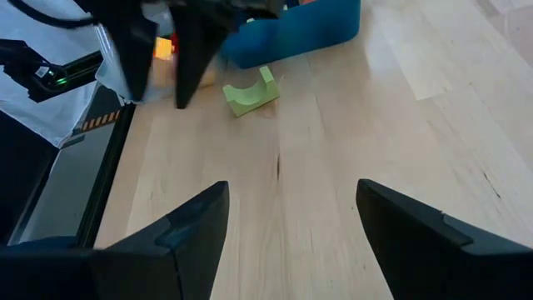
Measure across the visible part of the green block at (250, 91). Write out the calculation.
Real span: about 5.8 cm
Endpoints: (228, 102), (274, 80)
Apparent span = sqrt((274 - 228)^2 + (102 - 80)^2) = 51 px
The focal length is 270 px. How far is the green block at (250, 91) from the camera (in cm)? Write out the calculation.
Distance = focal length * real span / apparent span = 270 * 5.8 / 51 = 30.7 cm
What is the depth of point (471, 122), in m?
0.231
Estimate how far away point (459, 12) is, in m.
0.299
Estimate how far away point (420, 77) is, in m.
0.273
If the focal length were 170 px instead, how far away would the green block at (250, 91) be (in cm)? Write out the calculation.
Distance = focal length * real span / apparent span = 170 * 5.8 / 51 = 19.3 cm
